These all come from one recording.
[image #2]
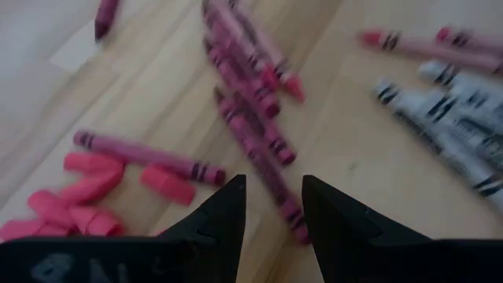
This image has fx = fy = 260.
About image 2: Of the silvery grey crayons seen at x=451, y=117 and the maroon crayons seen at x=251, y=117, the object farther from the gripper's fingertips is the silvery grey crayons.
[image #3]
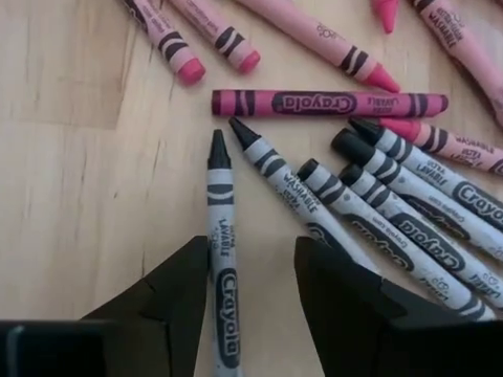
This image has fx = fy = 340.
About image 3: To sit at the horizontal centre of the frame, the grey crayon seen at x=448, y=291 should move left.
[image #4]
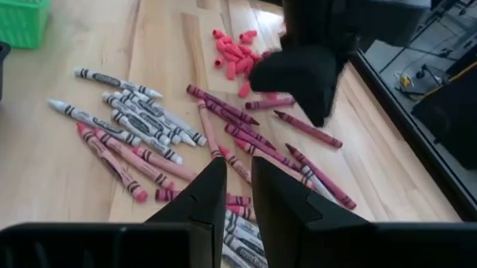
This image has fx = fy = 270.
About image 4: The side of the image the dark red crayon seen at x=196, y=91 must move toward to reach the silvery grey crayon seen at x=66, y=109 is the left.
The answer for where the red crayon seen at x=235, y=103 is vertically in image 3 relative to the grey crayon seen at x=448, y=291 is up.
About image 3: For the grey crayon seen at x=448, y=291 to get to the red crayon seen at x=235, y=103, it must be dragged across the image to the left.
